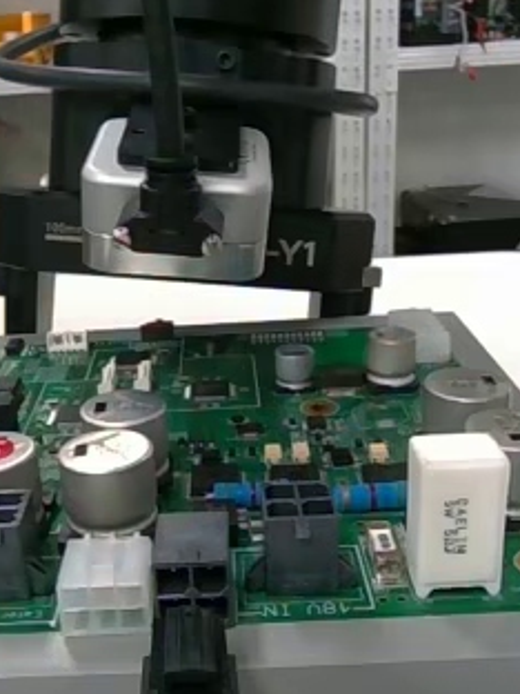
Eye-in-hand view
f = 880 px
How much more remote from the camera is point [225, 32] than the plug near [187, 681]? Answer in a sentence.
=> Along the optical axis, point [225, 32] lies beyond the plug near [187, 681] by 14.1 centimetres.
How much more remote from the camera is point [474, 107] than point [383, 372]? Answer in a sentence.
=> Along the optical axis, point [474, 107] lies beyond point [383, 372] by 262.1 centimetres.
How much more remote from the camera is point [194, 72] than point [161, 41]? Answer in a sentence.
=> Along the optical axis, point [194, 72] lies beyond point [161, 41] by 6.4 centimetres.
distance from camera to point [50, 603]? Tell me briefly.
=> From the lens, point [50, 603] is about 14.6 centimetres away.
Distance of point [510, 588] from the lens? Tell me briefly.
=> The picture puts point [510, 588] at a depth of 14.6 centimetres.
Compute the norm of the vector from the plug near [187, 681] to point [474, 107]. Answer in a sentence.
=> The vector from the plug near [187, 681] to point [474, 107] has a length of 294.4 centimetres.
